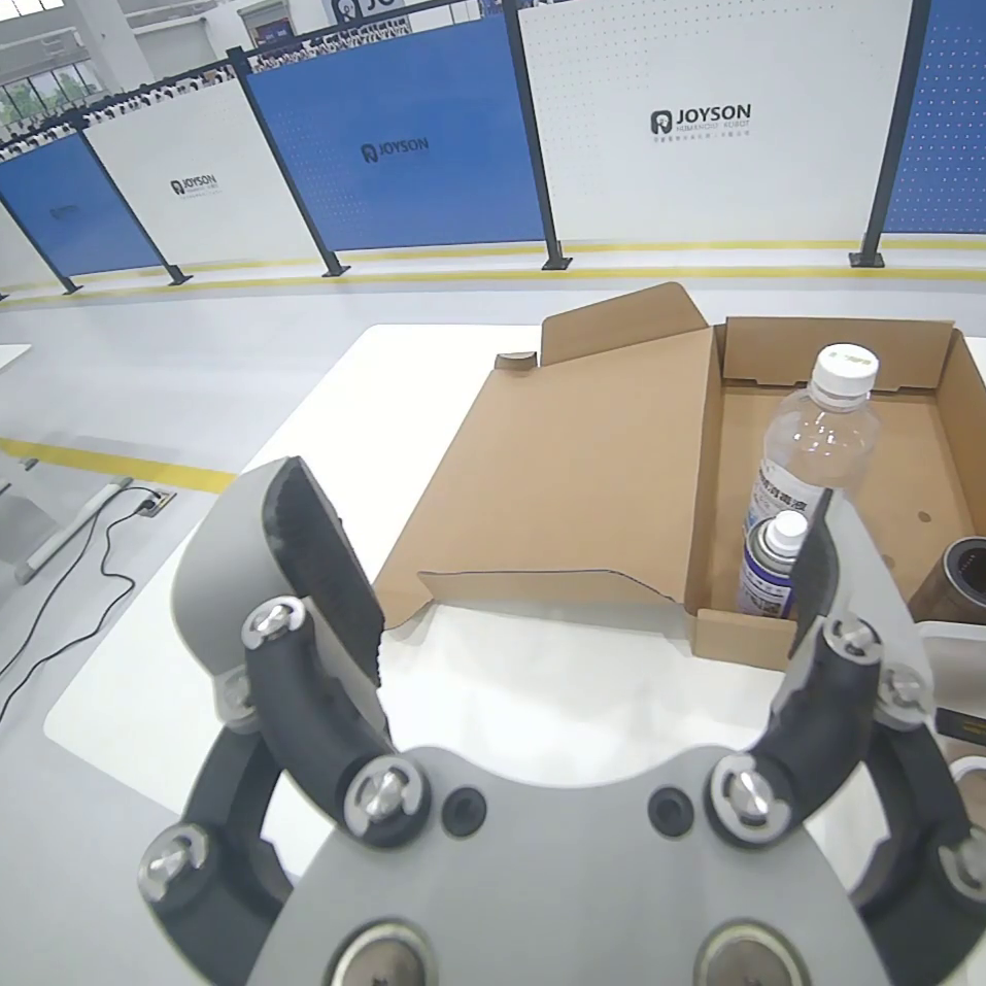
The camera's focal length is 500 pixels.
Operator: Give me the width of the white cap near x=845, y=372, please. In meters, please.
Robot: 0.030 m.
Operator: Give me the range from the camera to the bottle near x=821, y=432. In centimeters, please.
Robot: 27.2 cm.
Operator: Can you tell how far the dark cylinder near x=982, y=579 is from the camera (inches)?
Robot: 11.5 in.
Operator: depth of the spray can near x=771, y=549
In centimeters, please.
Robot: 27.9 cm.
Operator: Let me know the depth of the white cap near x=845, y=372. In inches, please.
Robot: 9.8 in.
